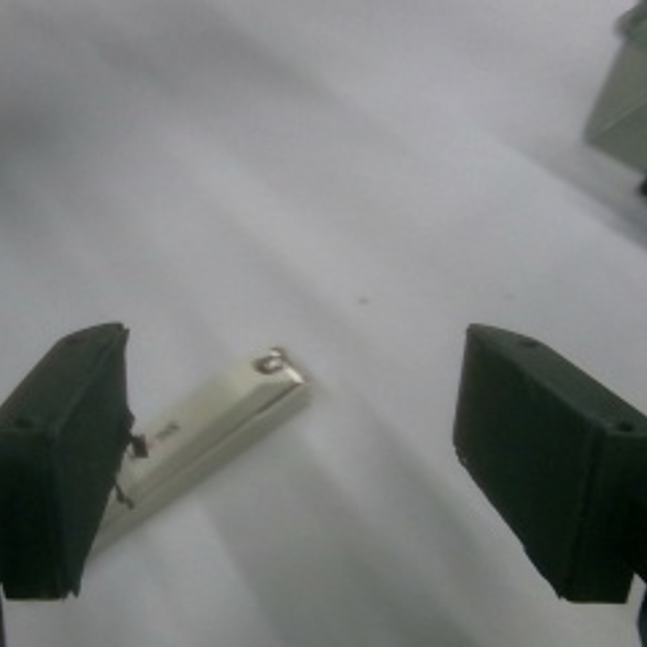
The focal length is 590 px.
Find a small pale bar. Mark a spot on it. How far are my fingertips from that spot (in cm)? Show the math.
Where the fingertips would meet: at (285, 357), depth ~ 11.2 cm
Small pale bar: at (208, 421), depth ~ 11.8 cm
Forward = object depth - fingertip depth = 11.8 - 11.2 = 0.6 cm
Right of the fingertips ~ -1.5 cm
Down from the fingertips ~ 1.3 cm
Total distance = sqrt(forward**2 + right**2 + down**2) = sqrt(0.6**2 + (-1.5)**2 + 1.3**2) = 2.1 cm
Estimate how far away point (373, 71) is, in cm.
19.3
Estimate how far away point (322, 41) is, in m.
0.204
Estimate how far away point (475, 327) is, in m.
0.091
